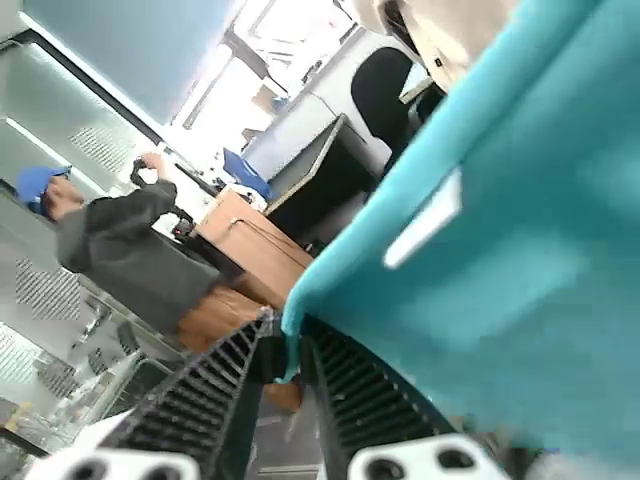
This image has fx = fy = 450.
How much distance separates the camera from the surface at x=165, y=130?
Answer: ~294 centimetres
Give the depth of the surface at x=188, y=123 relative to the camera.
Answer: ~289 centimetres
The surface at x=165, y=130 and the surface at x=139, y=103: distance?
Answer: ~22 centimetres
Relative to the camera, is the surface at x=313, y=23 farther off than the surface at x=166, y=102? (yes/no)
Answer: no
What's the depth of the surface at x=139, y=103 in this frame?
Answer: ~281 centimetres
